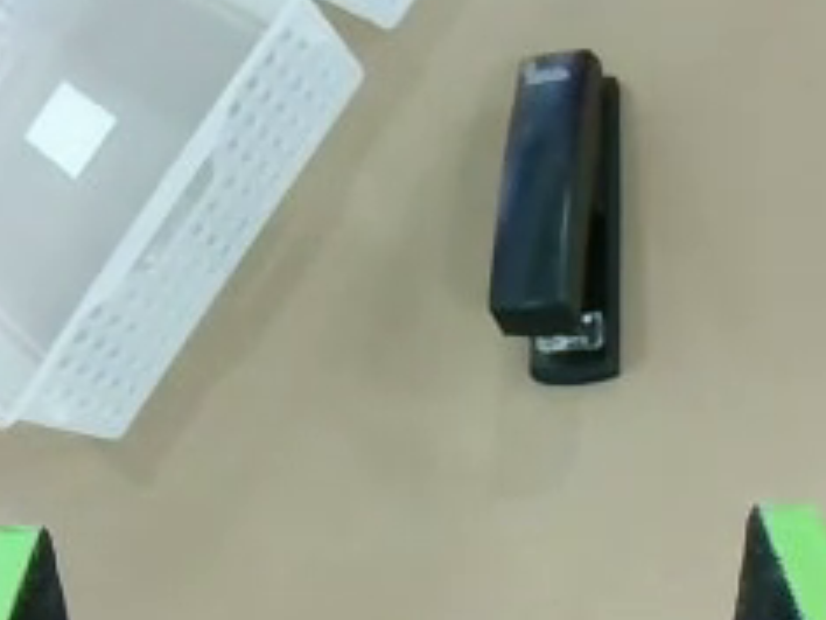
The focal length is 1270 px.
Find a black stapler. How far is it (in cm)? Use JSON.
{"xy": [558, 257], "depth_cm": 41.2}
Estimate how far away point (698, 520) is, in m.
0.41
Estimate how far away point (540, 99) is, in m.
0.45
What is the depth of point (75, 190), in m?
0.60
